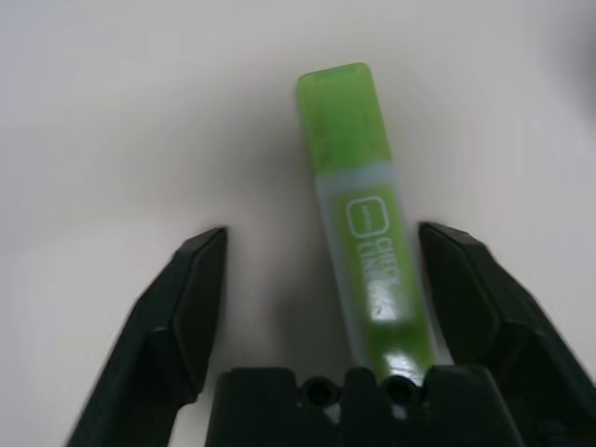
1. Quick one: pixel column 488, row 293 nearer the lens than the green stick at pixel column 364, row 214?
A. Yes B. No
A
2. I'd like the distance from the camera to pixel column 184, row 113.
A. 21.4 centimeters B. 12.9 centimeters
B
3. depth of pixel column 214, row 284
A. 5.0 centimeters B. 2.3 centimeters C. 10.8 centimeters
C
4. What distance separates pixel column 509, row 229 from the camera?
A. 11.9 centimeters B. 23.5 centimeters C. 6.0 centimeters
A
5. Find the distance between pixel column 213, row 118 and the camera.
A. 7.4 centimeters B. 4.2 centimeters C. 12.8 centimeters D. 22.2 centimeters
C
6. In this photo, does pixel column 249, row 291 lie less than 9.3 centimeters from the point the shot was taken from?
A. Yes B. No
B
